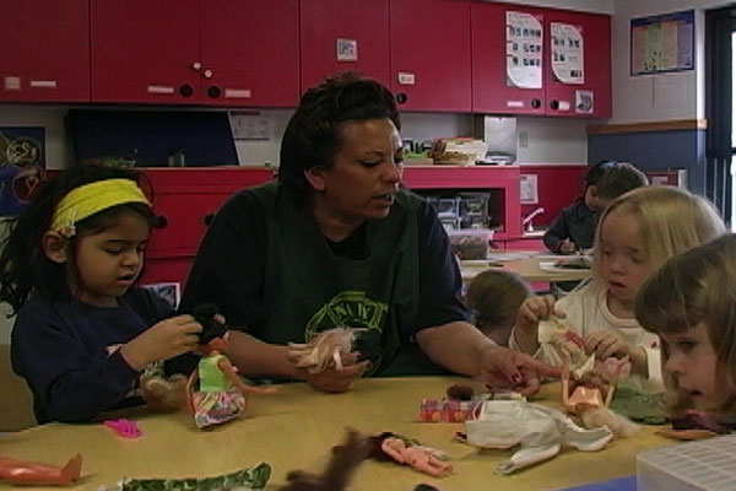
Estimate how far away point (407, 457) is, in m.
1.115
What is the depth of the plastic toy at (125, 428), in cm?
129.9
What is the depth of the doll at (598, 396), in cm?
134.0
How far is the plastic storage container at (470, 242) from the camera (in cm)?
389.1
